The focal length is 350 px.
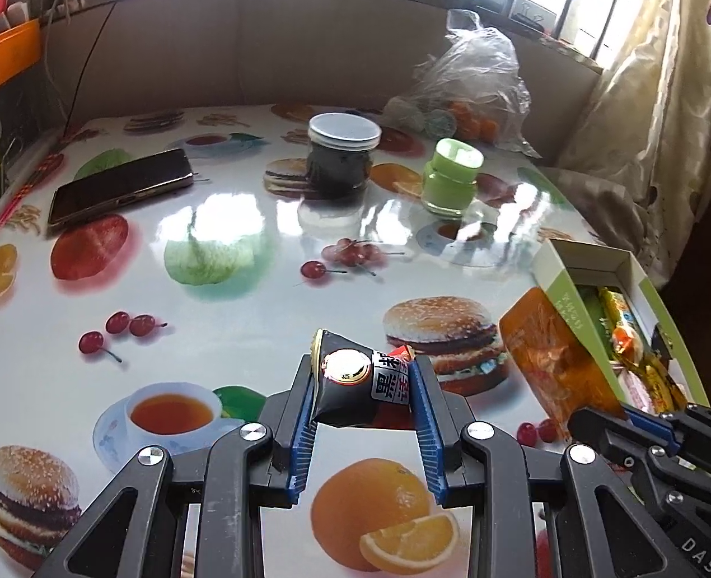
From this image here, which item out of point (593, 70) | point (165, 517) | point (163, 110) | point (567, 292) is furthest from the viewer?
point (593, 70)

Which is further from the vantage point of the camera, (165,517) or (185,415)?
(185,415)

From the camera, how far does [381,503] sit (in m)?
0.16

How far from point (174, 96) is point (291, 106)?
0.20 meters

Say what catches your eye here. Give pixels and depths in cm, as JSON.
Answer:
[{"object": "phone", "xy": [121, 186], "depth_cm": 27.3}, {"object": "green jar", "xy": [450, 177], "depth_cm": 30.4}, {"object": "white lid", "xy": [344, 127], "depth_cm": 30.3}, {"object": "green box", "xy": [572, 295], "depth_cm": 23.9}, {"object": "plastic bag", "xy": [477, 82], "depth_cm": 39.3}]

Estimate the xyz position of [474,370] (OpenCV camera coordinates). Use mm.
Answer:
(81, 56, 222)

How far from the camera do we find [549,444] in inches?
7.46

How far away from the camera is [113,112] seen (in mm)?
394

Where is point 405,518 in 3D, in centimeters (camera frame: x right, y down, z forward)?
(2.6, 12.3, 15.4)

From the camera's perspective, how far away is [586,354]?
0.13m

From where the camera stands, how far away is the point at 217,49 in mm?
399

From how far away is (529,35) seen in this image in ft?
1.53

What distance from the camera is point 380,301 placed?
248 mm

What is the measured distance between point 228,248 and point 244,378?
0.366ft

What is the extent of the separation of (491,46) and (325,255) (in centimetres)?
37.3

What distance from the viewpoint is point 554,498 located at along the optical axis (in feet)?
0.20

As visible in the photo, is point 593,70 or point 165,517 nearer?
point 165,517

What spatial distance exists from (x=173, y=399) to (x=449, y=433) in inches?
6.42
